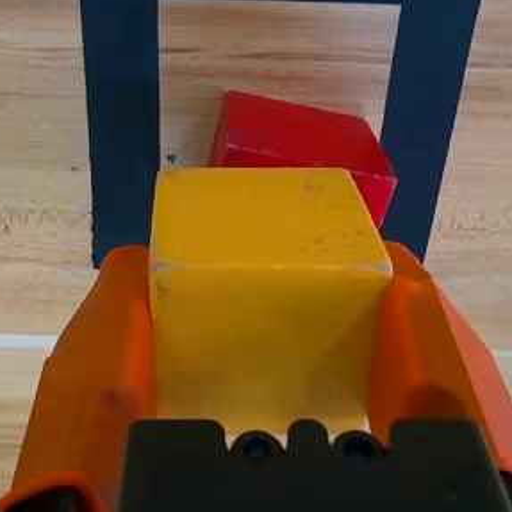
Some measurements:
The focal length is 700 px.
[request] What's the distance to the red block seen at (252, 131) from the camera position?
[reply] Close to 169 mm.
